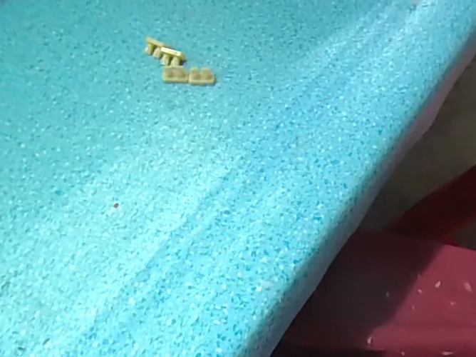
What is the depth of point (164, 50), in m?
0.28
